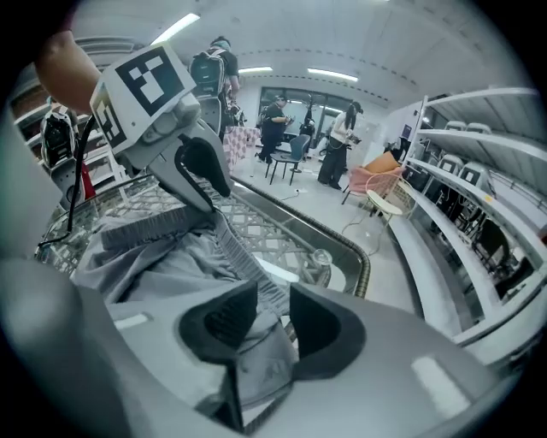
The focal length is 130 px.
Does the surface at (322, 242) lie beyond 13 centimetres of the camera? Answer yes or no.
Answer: yes
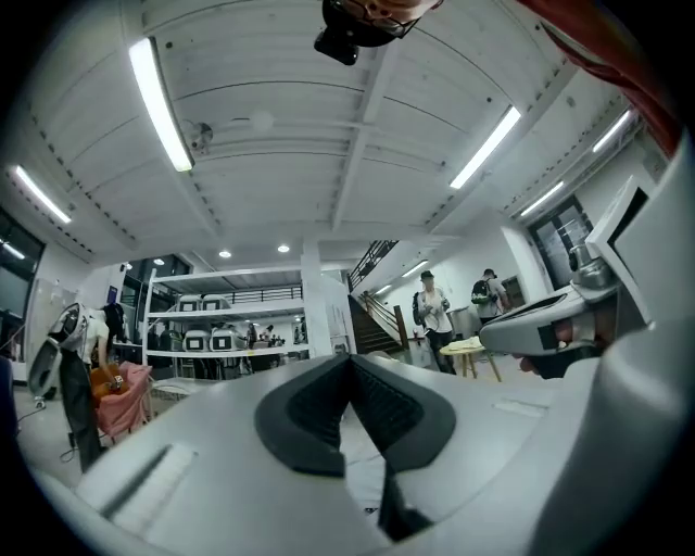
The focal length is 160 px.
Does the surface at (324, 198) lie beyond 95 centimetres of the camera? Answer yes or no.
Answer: yes
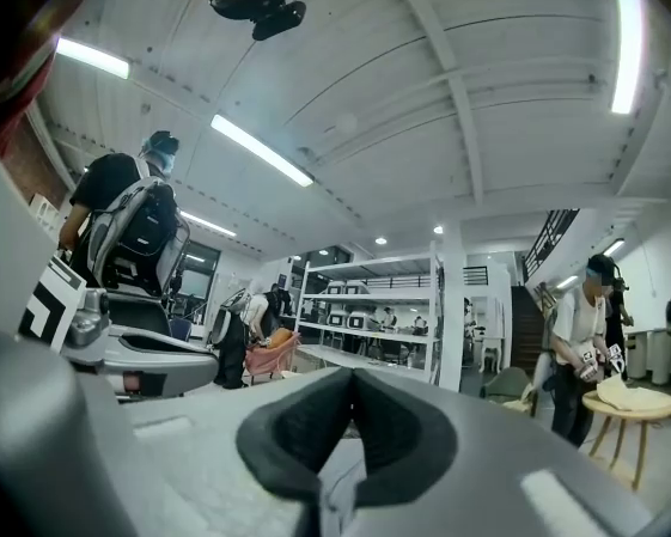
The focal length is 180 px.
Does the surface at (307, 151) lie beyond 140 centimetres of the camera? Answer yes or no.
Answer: yes
